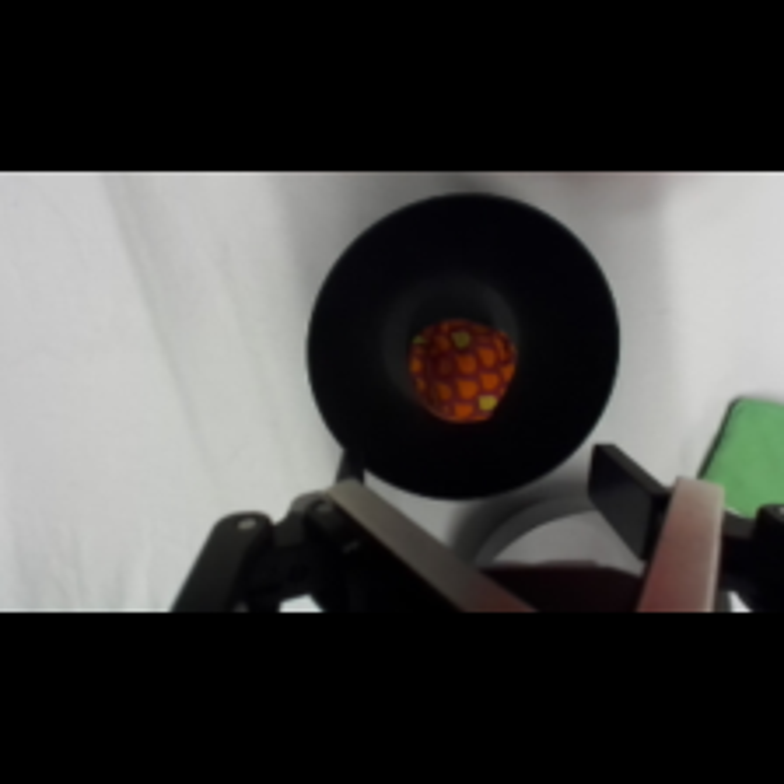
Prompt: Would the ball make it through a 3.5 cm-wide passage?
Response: No

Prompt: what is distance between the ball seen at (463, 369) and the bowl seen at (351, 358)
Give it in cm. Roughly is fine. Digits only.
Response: 7

